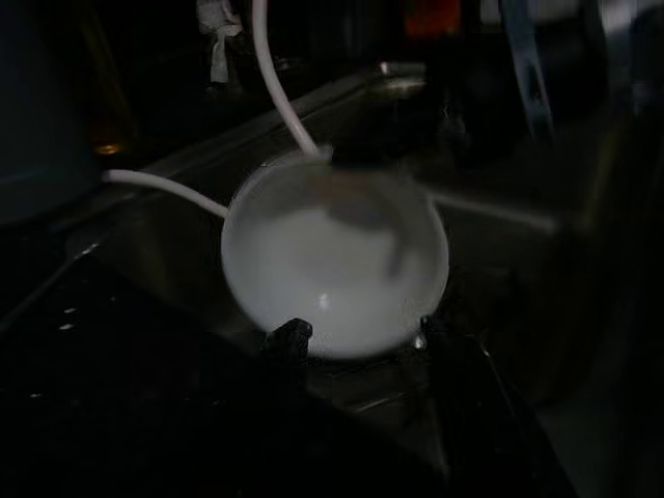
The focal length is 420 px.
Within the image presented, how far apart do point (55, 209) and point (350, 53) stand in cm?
44.0

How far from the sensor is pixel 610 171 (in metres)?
0.486

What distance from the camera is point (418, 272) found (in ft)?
0.885

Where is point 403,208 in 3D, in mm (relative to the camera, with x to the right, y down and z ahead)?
(41, -26, 269)

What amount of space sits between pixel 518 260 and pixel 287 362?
0.466 m

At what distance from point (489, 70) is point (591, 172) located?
1.268ft

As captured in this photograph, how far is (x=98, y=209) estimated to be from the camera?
0.323 m

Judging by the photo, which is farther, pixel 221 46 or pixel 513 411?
pixel 221 46

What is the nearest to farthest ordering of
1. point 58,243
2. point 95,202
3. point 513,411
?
point 513,411 → point 58,243 → point 95,202

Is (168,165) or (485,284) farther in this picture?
(485,284)

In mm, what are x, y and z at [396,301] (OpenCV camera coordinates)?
(38, 34, 273)

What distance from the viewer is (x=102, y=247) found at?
11.91 inches

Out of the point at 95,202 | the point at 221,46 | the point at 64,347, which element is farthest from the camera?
the point at 221,46

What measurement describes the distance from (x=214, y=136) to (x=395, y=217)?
0.232 metres

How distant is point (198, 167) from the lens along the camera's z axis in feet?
1.301

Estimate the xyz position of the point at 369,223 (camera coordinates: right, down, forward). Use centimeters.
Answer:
(2.1, -1.6, 28.1)

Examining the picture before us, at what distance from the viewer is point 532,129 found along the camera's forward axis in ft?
0.651

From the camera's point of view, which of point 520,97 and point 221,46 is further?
point 221,46

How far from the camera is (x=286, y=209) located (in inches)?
10.97

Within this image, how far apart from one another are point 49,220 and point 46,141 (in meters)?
0.055

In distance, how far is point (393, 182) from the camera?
26.2 cm

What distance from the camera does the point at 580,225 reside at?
0.508 metres

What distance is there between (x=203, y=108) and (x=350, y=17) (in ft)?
0.872
